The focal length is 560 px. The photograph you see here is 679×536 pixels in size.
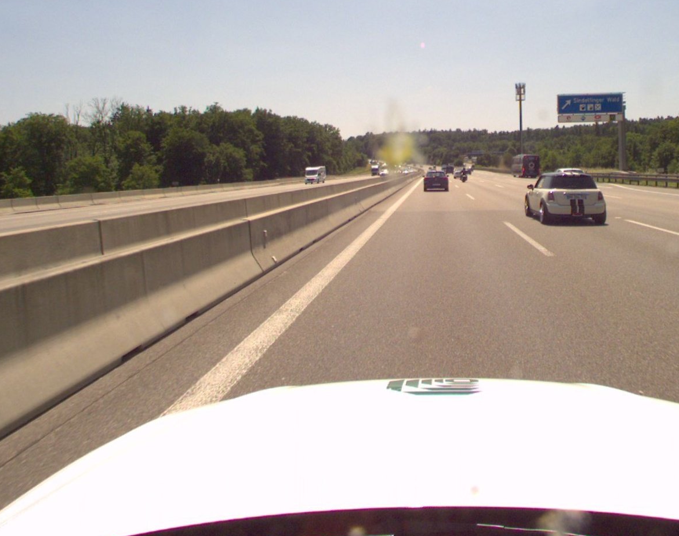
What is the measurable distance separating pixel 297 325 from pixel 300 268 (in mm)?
3489

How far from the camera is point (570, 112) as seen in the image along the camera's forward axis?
53995 mm

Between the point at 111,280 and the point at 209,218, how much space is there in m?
7.05

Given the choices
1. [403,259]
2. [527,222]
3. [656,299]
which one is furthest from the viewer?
[527,222]

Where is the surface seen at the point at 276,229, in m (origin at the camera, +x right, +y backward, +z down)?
(-1.02, -9.89, -0.68)

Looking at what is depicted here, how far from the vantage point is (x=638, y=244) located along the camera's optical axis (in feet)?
33.9

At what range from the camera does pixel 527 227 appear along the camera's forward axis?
45.9ft

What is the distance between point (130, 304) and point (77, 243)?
3027 mm

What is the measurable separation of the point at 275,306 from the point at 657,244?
7.85m

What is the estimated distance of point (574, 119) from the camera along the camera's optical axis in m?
54.1

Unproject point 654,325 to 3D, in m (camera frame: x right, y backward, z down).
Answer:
(3.07, -5.24, 0.57)

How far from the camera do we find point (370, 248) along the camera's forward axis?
1117 cm

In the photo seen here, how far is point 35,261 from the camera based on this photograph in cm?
724

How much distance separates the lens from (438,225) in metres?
15.2

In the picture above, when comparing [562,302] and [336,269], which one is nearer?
[562,302]

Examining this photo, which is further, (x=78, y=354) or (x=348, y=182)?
(x=348, y=182)

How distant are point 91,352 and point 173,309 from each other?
1.29 m

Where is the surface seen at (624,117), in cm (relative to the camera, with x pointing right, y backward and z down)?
(2942, -5279, -1497)

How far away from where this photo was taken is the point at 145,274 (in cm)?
570

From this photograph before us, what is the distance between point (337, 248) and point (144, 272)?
609 centimetres

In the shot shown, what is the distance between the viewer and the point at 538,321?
5.56m

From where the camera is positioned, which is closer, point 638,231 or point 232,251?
point 232,251

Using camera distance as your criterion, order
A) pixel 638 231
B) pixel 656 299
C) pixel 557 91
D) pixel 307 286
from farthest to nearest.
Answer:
pixel 557 91 → pixel 638 231 → pixel 307 286 → pixel 656 299
